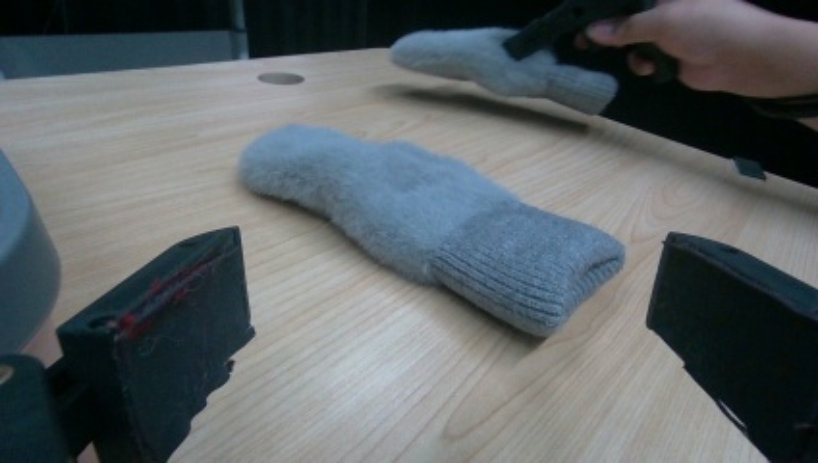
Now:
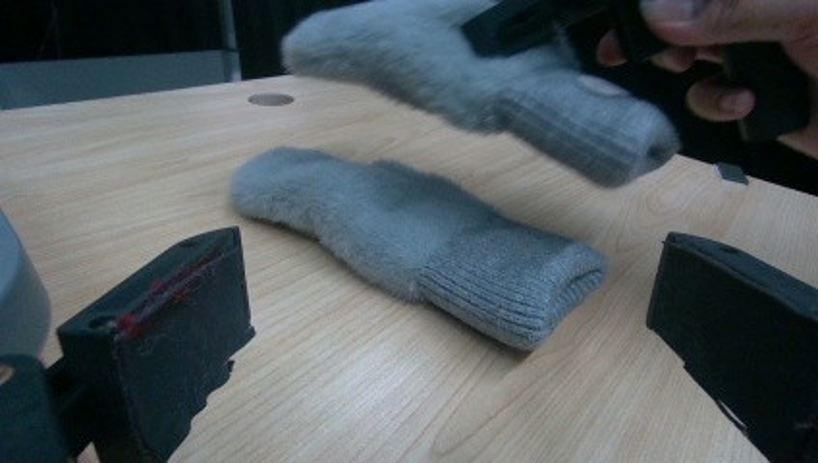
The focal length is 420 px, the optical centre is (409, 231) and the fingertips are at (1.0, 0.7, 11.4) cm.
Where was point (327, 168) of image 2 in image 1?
[339, 147]
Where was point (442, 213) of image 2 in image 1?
[457, 195]
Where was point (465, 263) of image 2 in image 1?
[481, 246]
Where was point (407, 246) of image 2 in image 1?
[421, 227]
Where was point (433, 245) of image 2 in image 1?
[448, 227]
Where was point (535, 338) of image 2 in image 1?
[552, 324]
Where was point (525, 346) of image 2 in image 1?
[541, 332]
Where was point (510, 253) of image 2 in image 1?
[527, 237]
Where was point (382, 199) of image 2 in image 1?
[396, 179]
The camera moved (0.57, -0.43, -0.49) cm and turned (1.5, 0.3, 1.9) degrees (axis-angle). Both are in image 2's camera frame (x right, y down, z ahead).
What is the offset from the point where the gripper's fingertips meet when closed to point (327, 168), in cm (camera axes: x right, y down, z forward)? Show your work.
In image 1: (339, 147)
Lens distortion: small
Corrected for the turn = (339, 147) rotated by (-1.5, -0.3, -1.9) degrees = (335, 161)
Disparity in x = 335 − 327 = 8 px, too small to triangulate
Depth ≈ 25.6 cm
Right of the camera = (x − centre x) × depth / focal length = (327 − 409) × 25.6 / 420 = -5.0 cm
Down from the camera = (y − centre y) × depth / focal length = (168 − 231) × 25.6 / 420 = -3.8 cm
From the fingertips = (right, down, depth) − fingertips = (-5.0, -3.8, 25.6) − (1.0, 0.7, 11.4) = (-6.0, -4.5, 14.2) cm
Between the fingers? no
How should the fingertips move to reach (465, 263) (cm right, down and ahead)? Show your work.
In image 1: (481, 246)
Lens distortion: small
Corrected for the turn = (481, 246) rotated by (-1.5, -0.3, -1.9) degrees = (479, 255)
Disparity in x = 479 − 465 = 14 px
Pixels from centre = 479 − 409 = 70 px
Depth = (focal length × move right − pixels from centre × move ahead) / disparity = (420 × 0.57 − 70 × (-0.49)) / 14 = (239.4 − (-34.3)) / 14 = 273.7 / 14 = 19.6 cm
Right of the camera = (x − centre x) × depth / focal length = (465 − 409) × 19.6 / 420 = 2.6 cm
Down from the camera = (y − centre y) × depth / focal length = (263 − 231) × 19.6 / 420 = 1.5 cm
From the fingertips = (right, down, depth) − fingertips = (2.6, 1.5, 19.6) − (1.0, 0.7, 11.4) = (1.6, 0.8, 8.2) cm
Between the fingers? no
